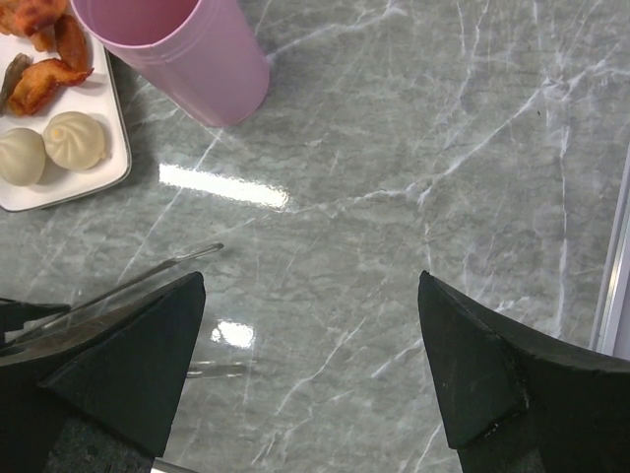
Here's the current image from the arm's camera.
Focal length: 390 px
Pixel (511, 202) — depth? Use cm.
37.5 cm or so.
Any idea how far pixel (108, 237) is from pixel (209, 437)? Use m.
About 0.235 m.
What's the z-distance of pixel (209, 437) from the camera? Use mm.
About 392 mm from the camera.
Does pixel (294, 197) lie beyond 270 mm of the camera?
Yes.
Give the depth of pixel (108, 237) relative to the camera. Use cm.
Close to 41.6 cm.
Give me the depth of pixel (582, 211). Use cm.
36.8 cm or so.
